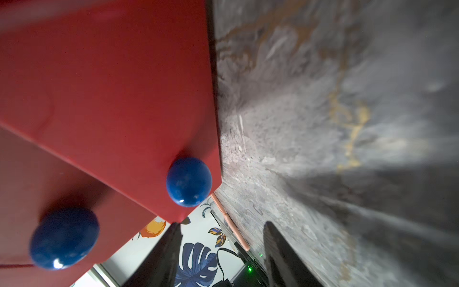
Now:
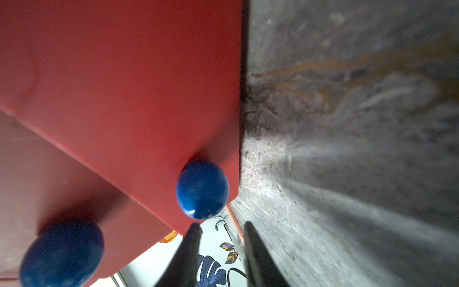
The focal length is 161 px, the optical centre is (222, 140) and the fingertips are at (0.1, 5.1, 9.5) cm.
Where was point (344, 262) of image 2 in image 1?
[288, 196]
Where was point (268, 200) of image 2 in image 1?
[235, 165]
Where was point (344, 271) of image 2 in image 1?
[290, 203]
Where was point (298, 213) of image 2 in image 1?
[255, 167]
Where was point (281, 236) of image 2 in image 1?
[250, 197]
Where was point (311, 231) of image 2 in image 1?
[266, 179]
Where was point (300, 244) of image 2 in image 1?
[262, 197]
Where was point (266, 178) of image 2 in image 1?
[230, 144]
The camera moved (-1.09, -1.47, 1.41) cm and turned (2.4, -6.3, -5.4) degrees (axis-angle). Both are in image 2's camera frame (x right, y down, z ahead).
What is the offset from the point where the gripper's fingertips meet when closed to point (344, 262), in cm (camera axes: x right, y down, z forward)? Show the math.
In image 1: (288, 196)
Lens distortion: small
Corrected for the turn = (288, 196) rotated by (-2.4, 6.3, 5.4) degrees = (305, 214)
Parallax in y = 214 - 262 = -48 px
Pixels from centre = 214 - 140 = 74 px
Depth = (focal length × move down - pixels from centre × move ahead) / parallax = (161 × (-1.47) - 74 × 1.41) / (-48) = (-236.67 - 104.34) / (-48) = -341.01 / (-48) = 7.1 cm
Right of the camera ≈ 5.4 cm
Down from the camera ≈ 5.1 cm
From the fingertips = (right, down, depth) - fingertips = (5.4, 5.1, 7.1) - (0.1, 5.1, 9.5) = (5.3, 0.0, -2.4) cm
Would closing now pinch that exact spot? no
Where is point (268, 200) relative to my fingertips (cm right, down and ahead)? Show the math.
In image 1: (235, 165)
Lens distortion: small, but non-square pixels can throw off triangulation
Estimated depth ≈ 12.4 cm
Right of the camera ≈ 3.5 cm
Down from the camera ≈ 4.3 cm
From the fingertips = (right, down, depth) - fingertips = (3.5, 4.3, 12.4) - (0.1, 5.1, 9.5) = (3.4, -0.8, 2.9) cm
Would closing now pinch that exact spot? no
